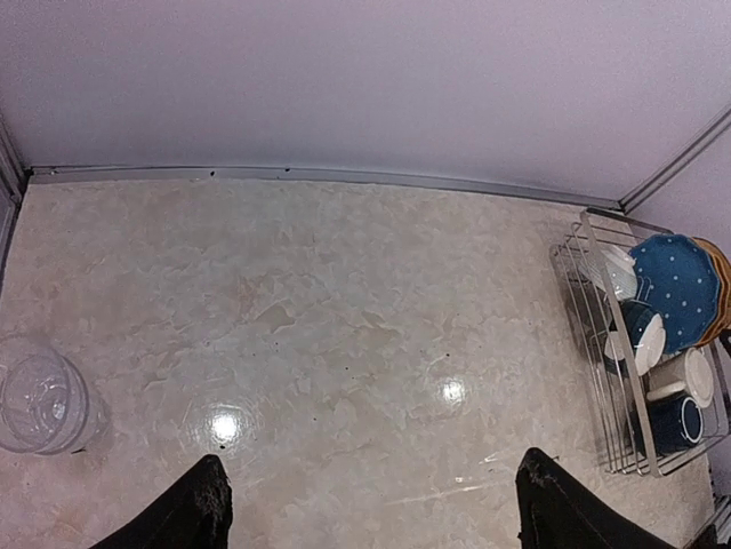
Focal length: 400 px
Q1. I'm trying to tell which is farther from the camera, the spot at (597, 427) or the spot at (603, 205). Answer in a sentence.
A1. Measured from the camera, the farther of the spot at (597, 427) and the spot at (603, 205) is the spot at (603, 205).

Q2. distance camera the spot at (229, 348)
Use millimetres. Answer in a sentence.
A2. From the lens, the spot at (229, 348) is about 396 mm away.

Q3. Going by depth from the camera, is the spot at (575, 98) the nearer one relative to the spot at (173, 431)? Write 1 for yes and 0 for no.
A3. 0

Q4. Report the depth value at the spot at (114, 77). Use millimetres. Answer in a sentence.
A4. The spot at (114, 77) has a depth from the camera of 345 mm.

Q5. From this vantage point, how far off is the spot at (151, 69), in millimetres? Answer in a sentence.
A5. The spot at (151, 69) appears at a camera distance of 353 mm.

